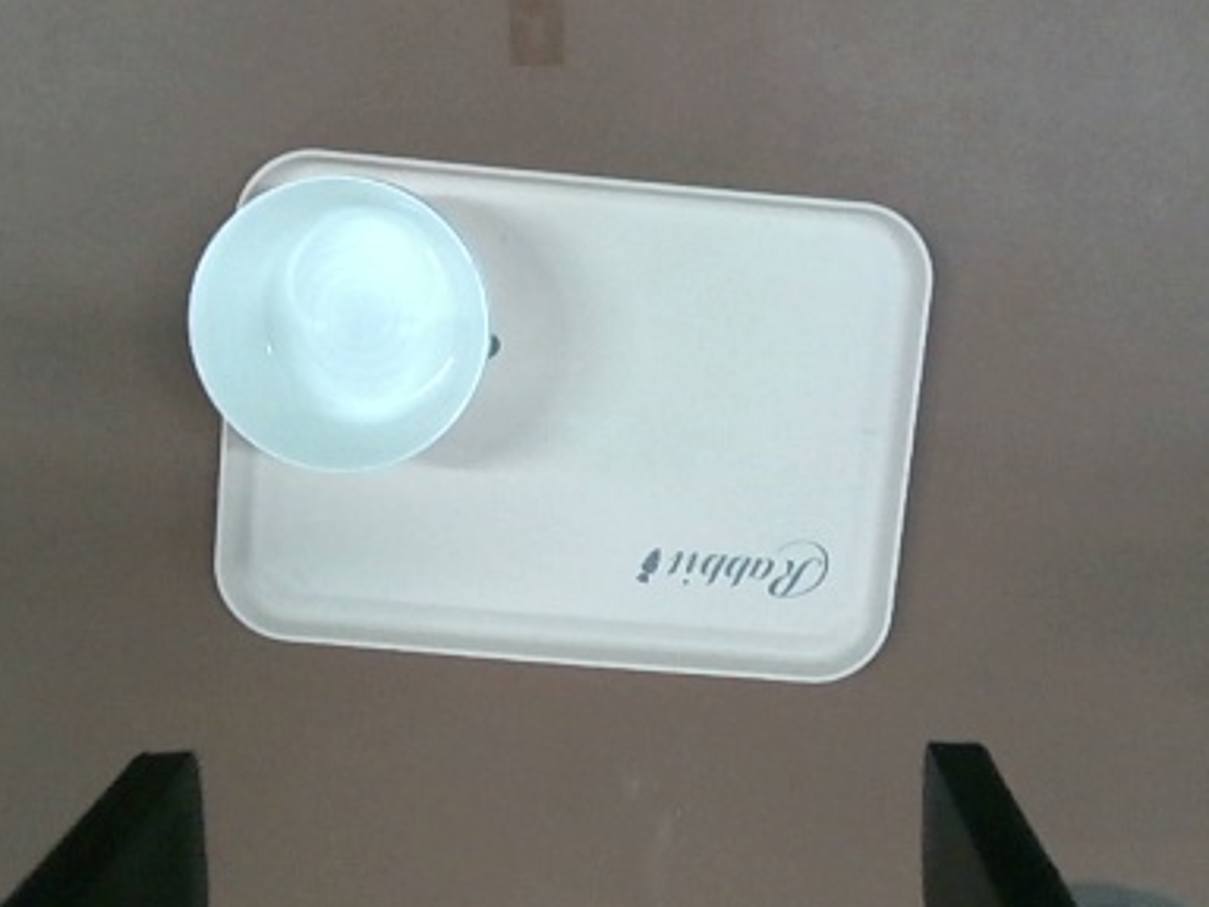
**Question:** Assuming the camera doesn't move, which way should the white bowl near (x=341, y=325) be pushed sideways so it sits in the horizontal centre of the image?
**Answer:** right

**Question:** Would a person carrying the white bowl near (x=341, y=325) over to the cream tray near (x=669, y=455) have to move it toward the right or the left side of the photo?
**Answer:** right

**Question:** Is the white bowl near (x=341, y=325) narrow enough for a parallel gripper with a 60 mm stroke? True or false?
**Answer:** false

